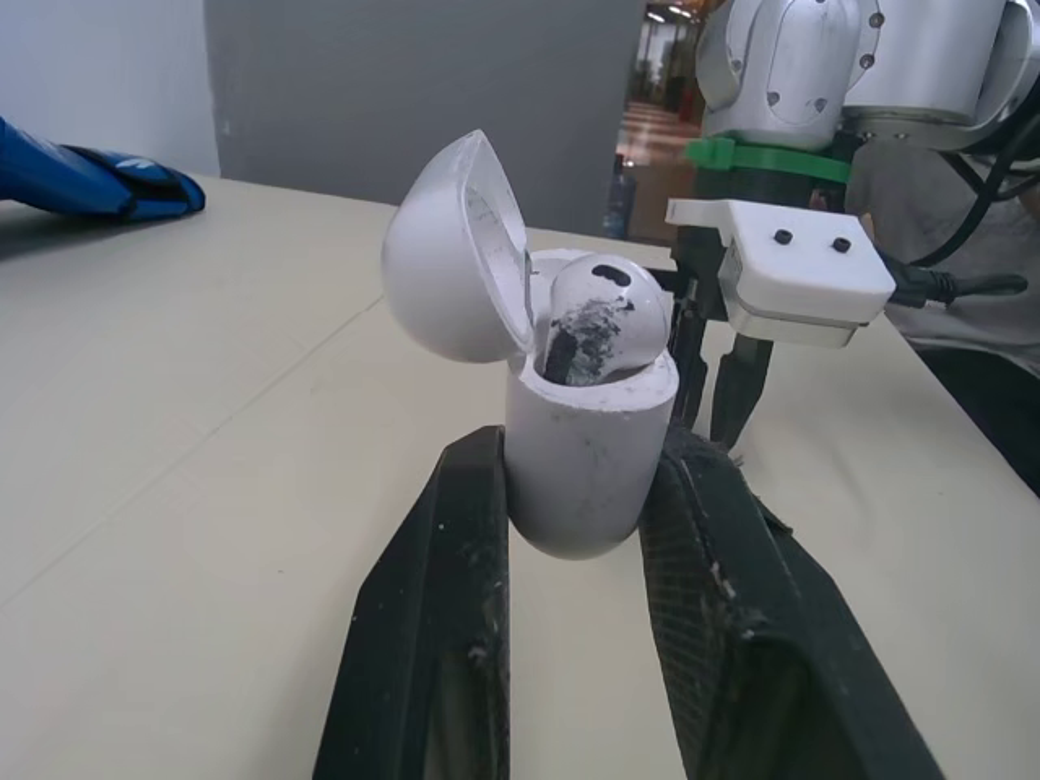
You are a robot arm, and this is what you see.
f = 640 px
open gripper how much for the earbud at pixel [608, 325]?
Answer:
1.3 centimetres
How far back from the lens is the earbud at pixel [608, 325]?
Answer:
7.1 centimetres
